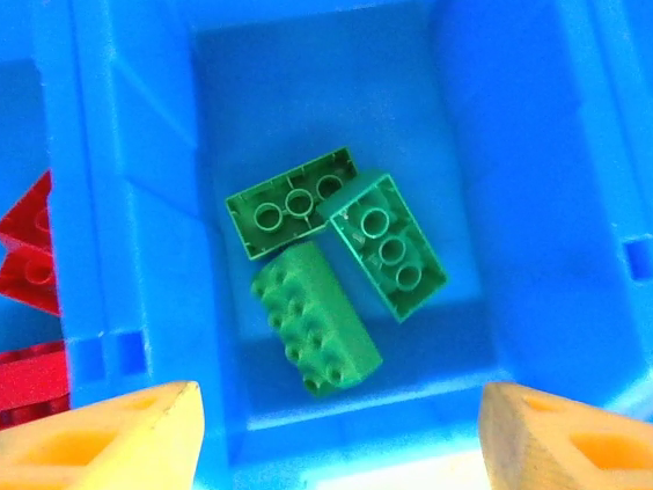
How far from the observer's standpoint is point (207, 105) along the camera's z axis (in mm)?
238

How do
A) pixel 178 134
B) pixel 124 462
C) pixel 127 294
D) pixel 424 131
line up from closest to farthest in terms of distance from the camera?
pixel 124 462
pixel 127 294
pixel 178 134
pixel 424 131

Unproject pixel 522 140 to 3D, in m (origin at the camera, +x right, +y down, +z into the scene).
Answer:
(0.075, -0.040, 0.171)

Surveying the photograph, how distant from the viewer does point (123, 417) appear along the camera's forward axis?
0.07 meters

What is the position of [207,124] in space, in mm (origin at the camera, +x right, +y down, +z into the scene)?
(-62, -63, 236)

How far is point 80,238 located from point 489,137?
0.17 metres

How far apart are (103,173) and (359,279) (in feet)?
0.45

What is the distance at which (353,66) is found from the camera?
0.797 feet

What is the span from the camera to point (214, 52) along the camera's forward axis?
24.1 centimetres

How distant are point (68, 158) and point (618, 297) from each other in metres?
0.16

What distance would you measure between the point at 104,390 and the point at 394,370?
0.471 ft

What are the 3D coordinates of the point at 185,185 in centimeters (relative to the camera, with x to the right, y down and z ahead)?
(-5.7, -2.4, 18.6)

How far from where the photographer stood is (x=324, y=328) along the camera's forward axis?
198 mm

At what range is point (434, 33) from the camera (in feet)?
0.78

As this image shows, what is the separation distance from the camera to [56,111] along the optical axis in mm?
128

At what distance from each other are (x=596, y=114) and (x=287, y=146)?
0.485 feet

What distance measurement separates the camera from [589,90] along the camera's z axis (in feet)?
0.43

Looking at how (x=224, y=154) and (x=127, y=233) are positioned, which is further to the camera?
(x=224, y=154)

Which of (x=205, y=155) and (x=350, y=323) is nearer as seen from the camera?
(x=350, y=323)

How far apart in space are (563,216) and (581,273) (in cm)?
2.0

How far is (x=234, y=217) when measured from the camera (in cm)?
21.2

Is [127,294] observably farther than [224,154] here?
No

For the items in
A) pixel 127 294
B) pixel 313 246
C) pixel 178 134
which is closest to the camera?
pixel 127 294
